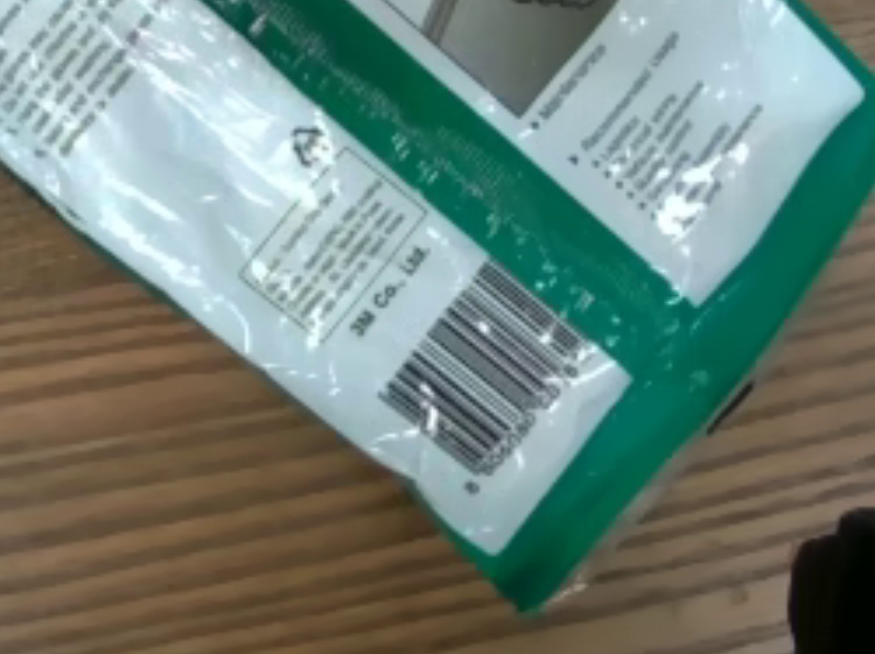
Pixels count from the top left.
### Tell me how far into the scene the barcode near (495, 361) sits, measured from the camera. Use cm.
It's about 23.1 cm away.

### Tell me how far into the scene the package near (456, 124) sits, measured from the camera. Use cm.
It's about 22.5 cm away.

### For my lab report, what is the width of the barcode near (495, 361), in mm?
About 35 mm.

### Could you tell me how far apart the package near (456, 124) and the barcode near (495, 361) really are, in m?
About 0.049 m, straight-line.

